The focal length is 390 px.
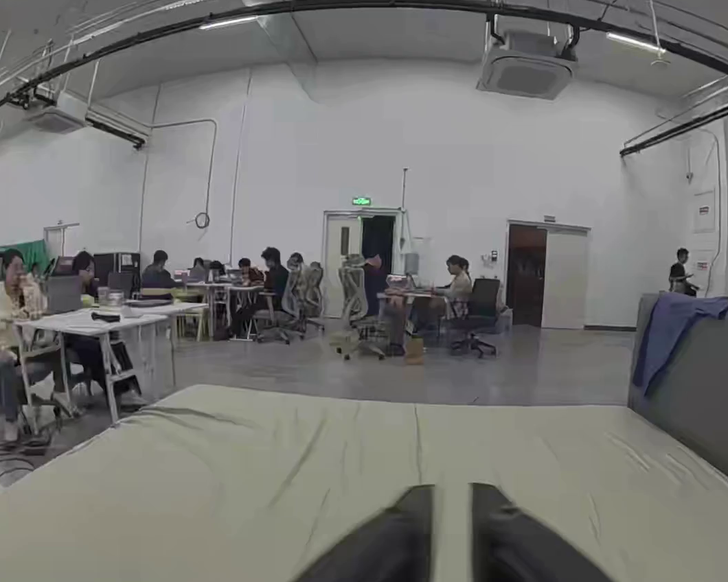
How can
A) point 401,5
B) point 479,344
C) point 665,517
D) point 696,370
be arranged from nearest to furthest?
point 665,517 → point 696,370 → point 401,5 → point 479,344

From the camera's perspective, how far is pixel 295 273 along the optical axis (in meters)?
5.388

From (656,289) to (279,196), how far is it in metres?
8.067

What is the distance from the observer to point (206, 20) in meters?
3.533

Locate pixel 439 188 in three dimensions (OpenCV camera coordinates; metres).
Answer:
(1.404, -1.985, 7.256)

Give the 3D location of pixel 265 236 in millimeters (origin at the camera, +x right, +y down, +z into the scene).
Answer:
(-2006, -1097, 7793)

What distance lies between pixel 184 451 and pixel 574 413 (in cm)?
144.2

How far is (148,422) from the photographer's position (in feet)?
4.099

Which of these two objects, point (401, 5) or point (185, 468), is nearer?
point (185, 468)

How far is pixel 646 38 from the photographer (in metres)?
2.827

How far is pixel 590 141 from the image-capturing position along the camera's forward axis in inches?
263.17

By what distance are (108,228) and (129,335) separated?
8442 millimetres

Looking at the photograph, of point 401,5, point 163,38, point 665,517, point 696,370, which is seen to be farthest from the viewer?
point 163,38

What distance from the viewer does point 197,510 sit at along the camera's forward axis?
30.75 inches

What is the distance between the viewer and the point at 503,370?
4.020 metres

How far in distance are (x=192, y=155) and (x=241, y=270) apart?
3.802 meters

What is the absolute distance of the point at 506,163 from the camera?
703.0cm

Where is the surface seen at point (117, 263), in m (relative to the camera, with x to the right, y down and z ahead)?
(-5.443, -0.664, 7.660)

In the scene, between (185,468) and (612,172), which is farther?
(612,172)

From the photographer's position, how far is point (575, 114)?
670.6 centimetres

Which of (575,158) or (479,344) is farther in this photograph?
(575,158)

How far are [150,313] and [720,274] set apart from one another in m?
8.504

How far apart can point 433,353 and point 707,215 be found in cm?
645.1
